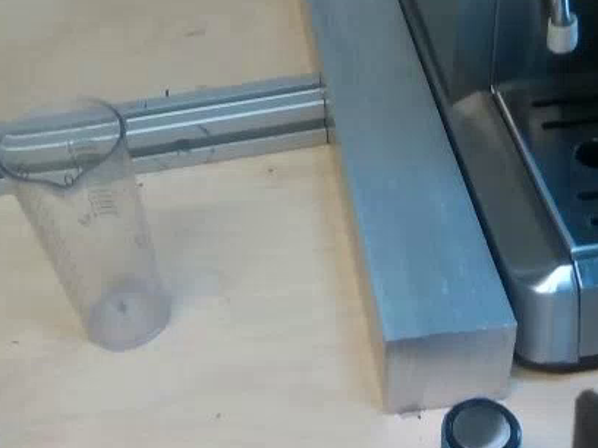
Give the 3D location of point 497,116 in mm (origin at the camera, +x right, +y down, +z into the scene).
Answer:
(93, -50, 429)

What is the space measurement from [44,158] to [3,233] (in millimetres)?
125

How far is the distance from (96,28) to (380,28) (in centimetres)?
23.5

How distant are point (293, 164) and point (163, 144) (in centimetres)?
7.5

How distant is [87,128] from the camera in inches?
14.87

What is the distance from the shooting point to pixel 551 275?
1.148ft

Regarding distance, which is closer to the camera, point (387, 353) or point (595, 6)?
point (387, 353)

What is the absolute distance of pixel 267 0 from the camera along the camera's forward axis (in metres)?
0.645

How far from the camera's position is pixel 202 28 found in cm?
62.6

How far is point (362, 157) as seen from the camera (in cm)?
42.4

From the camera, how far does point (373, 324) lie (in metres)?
0.370

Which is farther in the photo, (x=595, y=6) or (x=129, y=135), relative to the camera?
(x=129, y=135)

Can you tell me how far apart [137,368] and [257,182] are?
5.51 inches

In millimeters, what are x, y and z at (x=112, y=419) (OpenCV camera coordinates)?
(-83, 87, 386)

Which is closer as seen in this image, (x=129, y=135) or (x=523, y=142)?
(x=523, y=142)

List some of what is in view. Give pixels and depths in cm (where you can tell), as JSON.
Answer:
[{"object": "thick grey aluminium bar", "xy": [408, 176], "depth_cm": 40.9}, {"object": "grey aluminium rail", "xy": [198, 120], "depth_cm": 50.0}, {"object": "pale wooden table", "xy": [242, 366], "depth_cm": 40.1}, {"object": "clear plastic measuring glass", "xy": [88, 232]}, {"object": "brushed-steel espresso machine", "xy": [594, 211], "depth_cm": 37.2}]

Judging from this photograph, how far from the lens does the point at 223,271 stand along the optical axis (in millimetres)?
449

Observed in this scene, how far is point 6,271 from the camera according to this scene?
1.524 feet
